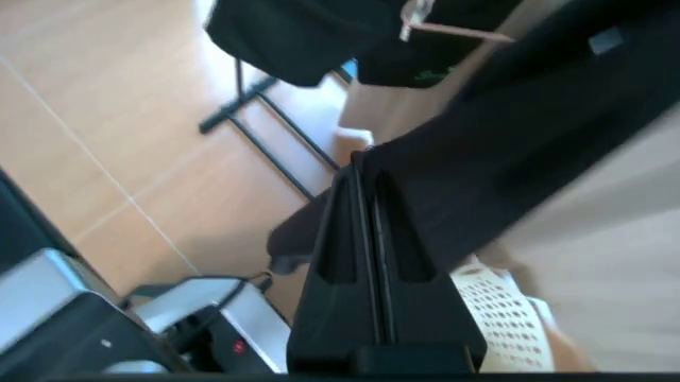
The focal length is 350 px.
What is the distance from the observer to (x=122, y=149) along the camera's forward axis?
4.043ft

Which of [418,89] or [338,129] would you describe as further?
[338,129]

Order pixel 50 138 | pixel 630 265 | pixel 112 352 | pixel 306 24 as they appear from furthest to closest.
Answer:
pixel 50 138 > pixel 630 265 > pixel 306 24 > pixel 112 352

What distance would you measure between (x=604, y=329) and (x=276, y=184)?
4.237ft

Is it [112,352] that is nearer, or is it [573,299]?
[112,352]

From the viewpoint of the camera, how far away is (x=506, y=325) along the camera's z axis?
1.132 meters

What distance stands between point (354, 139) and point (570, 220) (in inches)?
33.62

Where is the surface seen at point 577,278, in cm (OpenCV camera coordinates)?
(77.0, 28.5, 110.5)

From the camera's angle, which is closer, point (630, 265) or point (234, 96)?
point (630, 265)

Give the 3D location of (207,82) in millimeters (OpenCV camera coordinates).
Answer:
(-549, -453, 1428)

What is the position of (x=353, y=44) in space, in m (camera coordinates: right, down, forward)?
(0.026, -0.272, 0.636)

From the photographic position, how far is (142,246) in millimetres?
1152

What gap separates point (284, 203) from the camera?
1.366m

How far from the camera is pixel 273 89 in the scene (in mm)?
1468

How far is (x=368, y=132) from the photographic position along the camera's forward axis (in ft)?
4.628

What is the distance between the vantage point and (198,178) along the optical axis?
1.288 metres

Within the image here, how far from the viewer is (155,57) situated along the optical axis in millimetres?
1388

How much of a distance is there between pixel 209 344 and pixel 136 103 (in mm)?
958

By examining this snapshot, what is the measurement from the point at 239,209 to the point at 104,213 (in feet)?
1.451

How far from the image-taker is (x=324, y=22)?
561mm

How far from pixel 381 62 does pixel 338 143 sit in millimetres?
765

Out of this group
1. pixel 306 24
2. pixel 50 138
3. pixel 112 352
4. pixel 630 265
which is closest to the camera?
pixel 112 352

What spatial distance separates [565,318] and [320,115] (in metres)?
1.267
